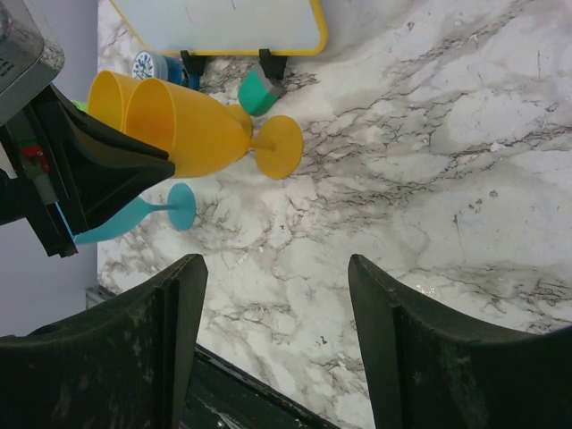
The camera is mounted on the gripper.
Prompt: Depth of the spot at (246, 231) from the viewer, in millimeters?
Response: Its depth is about 462 millimeters.

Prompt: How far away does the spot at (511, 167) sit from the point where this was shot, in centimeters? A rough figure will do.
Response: Looks like 27 centimeters.

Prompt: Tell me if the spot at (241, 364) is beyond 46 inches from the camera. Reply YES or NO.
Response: NO

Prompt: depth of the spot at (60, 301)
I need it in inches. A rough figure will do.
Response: Depth: 30 inches.

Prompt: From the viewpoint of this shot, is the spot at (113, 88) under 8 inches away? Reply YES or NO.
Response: NO

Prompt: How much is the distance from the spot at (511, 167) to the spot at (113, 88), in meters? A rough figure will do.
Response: My estimate is 0.38 meters.

